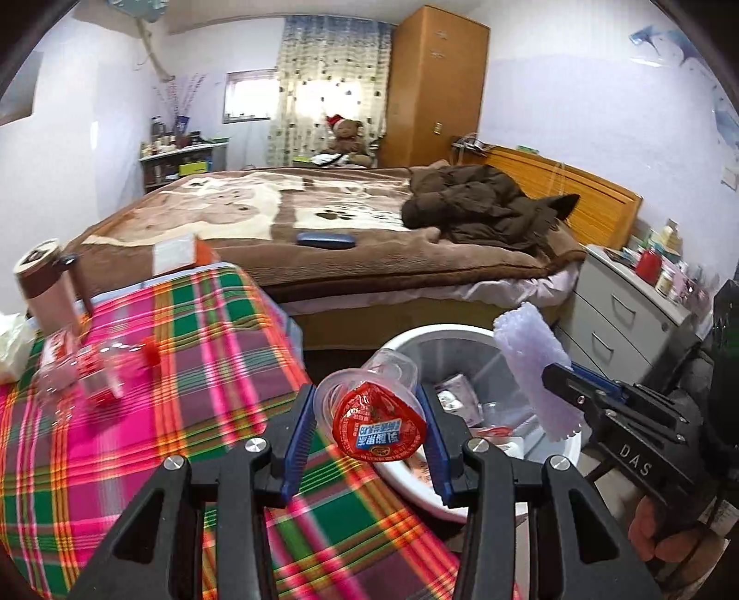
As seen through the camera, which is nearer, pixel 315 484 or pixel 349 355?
pixel 315 484

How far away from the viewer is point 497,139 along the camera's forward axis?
1.486 m

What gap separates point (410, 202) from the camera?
0.846 meters

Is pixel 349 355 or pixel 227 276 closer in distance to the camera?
pixel 227 276

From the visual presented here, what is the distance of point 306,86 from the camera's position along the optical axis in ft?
5.929

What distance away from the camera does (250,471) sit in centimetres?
6.3

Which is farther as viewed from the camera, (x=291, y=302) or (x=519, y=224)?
(x=519, y=224)

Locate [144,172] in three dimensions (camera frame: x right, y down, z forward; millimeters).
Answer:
(-1831, -1228, 1589)

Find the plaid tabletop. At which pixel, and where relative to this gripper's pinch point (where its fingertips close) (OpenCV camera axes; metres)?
[185, 369], offset (-0.181, 0.015, 0.112)

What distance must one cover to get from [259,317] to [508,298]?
642mm

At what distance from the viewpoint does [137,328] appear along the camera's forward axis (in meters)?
0.277

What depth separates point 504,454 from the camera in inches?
2.73

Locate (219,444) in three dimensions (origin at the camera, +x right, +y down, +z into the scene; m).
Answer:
(-0.116, 0.099, 0.190)

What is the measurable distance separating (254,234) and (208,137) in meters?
2.172

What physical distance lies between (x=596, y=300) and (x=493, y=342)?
62.2 cm

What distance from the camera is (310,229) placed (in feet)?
2.458

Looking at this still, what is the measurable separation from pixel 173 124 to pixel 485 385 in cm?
293.1

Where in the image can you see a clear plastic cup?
[370,406]

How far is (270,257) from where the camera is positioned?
1.843 feet
